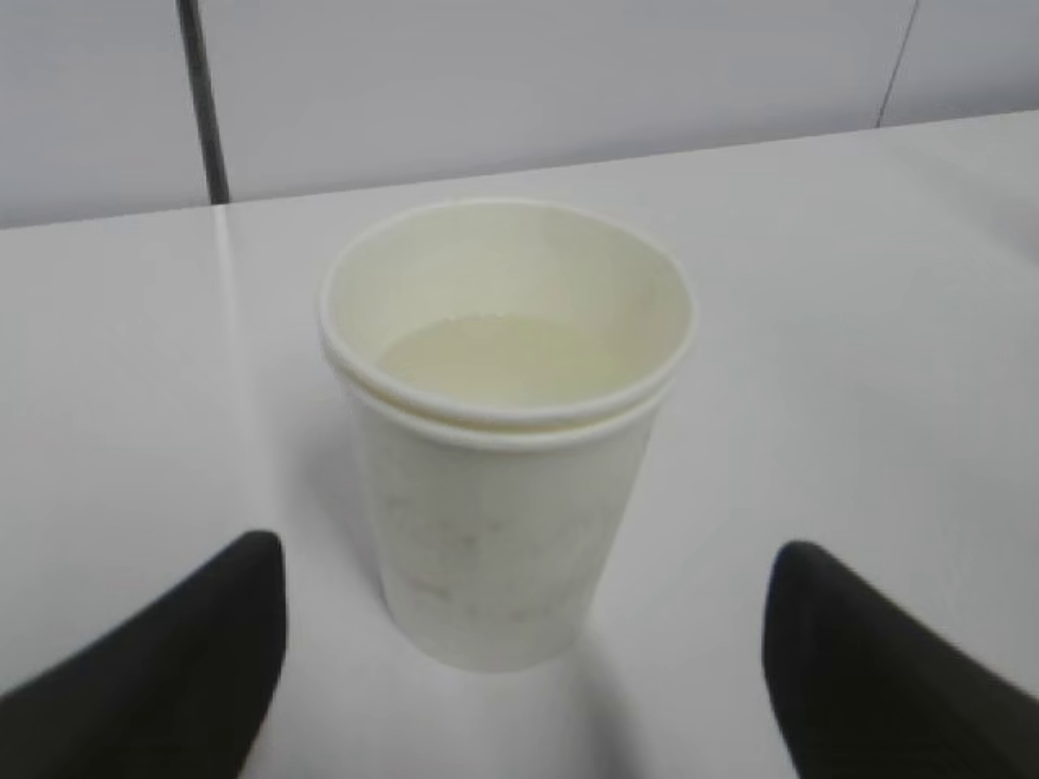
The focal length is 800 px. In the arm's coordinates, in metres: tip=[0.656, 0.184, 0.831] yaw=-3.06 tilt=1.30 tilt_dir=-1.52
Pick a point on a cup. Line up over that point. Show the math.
Cup: at (507, 471)
Going straight down, the gripper lands at: (499, 770)
Offset right in the picture ≈ -0.005 m
Offset up in the picture ≈ 0.013 m
Picture right, in the arm's axes = (cos(yaw), sin(yaw)) = (cos(-3.06), sin(-3.06)) = (-0.997, -0.082)
Picture up, in the arm's axes = (-sin(yaw), cos(yaw)) = (0.082, -0.997)
Move = offset right × picture right + offset up × picture up = -0.005 × (-0.997, -0.082) + 0.013 × (0.082, -0.997) = (0.006, -0.013) m
New position = tip + move = (0.656, 0.184) + (0.006, -0.013) = (0.662, 0.171) m
Length of the move = √(0.006² + (-0.013)²) = 0.014 m
Lined up to begin with (within 0.02 m)? 0.014 < 0.02, so yes
